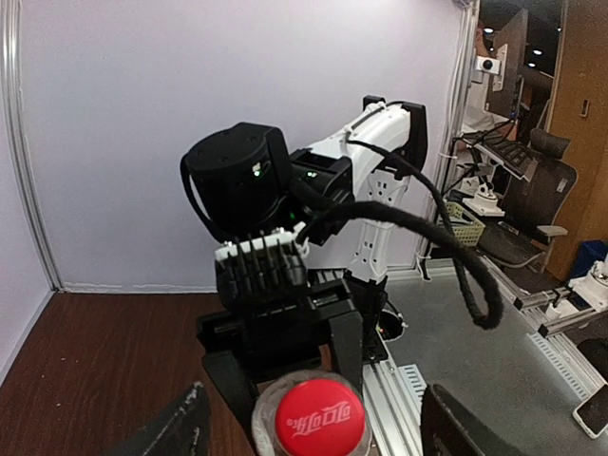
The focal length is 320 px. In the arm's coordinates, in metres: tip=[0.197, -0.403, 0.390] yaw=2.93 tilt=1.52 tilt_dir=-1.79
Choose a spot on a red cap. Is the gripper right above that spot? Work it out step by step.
Red cap: pixel (319, 420)
Where the gripper would land: (315, 403)
Gap right in the image: about 0.001 m
Gap up in the image: about -0.007 m
Image right, in the arm's axes = (cos(yaw), sin(yaw)) = (cos(2.93), sin(2.93)) = (-0.978, 0.210)
Image up, in the arm's axes = (-sin(yaw), cos(yaw)) = (-0.210, -0.978)
Move = gap right * image right + gap up * image up = 0.001 * (-0.978, 0.210) + (-0.007) * (-0.210, -0.978) = (0.000, 0.007) m
New position = tip + move = (0.197, -0.403) + (0.000, 0.007) = (0.197, -0.396) m
Distance to move = sqrt(0.000^2 + 0.007^2) = 0.007 m
Lined up (within 0.02 m)? 0.007 < 0.02, so yes
